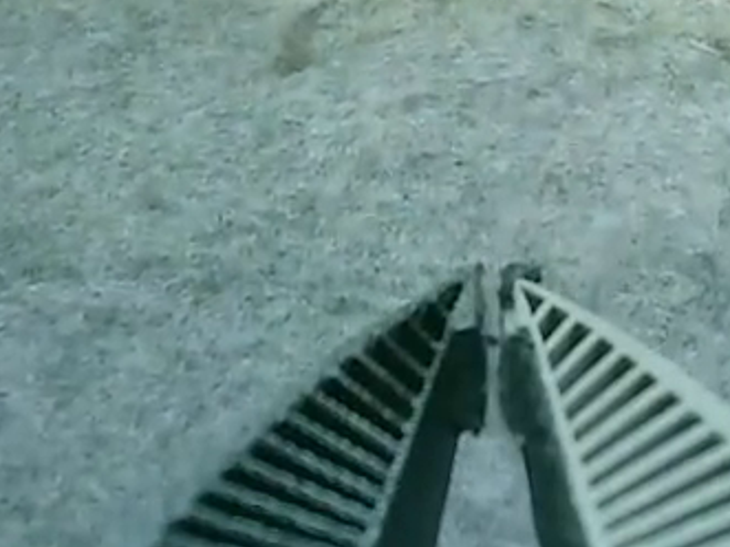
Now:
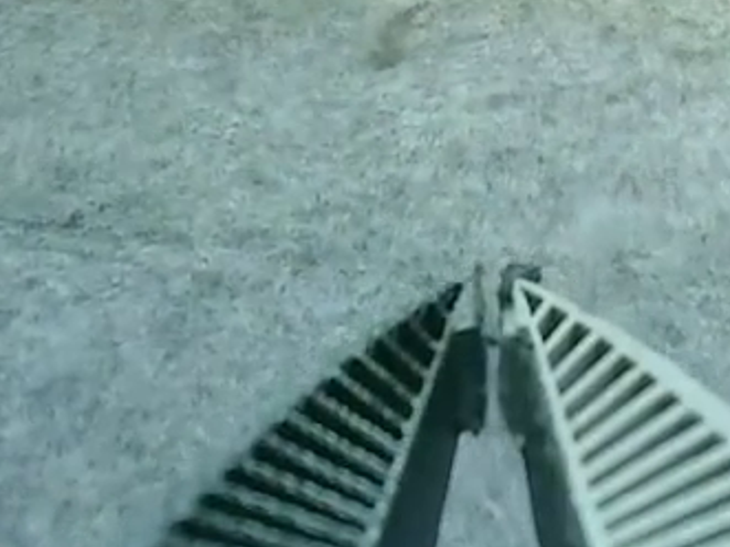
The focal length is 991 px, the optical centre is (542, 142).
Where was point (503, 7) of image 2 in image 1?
[416, 0]
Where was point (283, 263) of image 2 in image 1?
[183, 293]
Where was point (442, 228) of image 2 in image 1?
[355, 244]
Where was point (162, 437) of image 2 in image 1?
[53, 495]
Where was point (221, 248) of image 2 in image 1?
[115, 280]
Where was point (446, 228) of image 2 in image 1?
[360, 244]
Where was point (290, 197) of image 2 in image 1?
[189, 220]
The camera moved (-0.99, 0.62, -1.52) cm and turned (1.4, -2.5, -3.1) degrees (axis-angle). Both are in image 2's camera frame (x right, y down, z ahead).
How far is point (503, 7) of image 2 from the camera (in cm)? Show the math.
In image 1: (416, 0)
Lens distortion: small
Corrected for the turn = (416, 0) rotated by (-1.4, 2.5, 3.1) degrees = (467, 20)
Disparity in x = 467 - 503 = -36 px
Pixels from centre = 467 - 542 = -75 px
Depth = (focal length × move right - pixels from centre × move ahead) / disparity = (991 × (-0.99) - (-75) × (-1.52)) / (-36) = (-981.09 - 114) / (-36) = -1095.09 / (-36) = 30.4 cm
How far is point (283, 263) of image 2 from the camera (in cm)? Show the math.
In image 1: (183, 293)
Lens distortion: small
Corrected for the turn = (183, 293) rotated by (-1.4, 2.5, 3.1) degrees = (222, 297)
Disparity in x = 222 - 283 = -61 px
Pixels from centre = 222 - 542 = -320 px
Depth = (focal length × move right - pixels from centre × move ahead) / disparity = (991 × (-0.99) - (-320) × (-1.52)) / (-61) = (-981.09 - 486.4) / (-61) = -1467.49 / (-61) = 24.1 cm
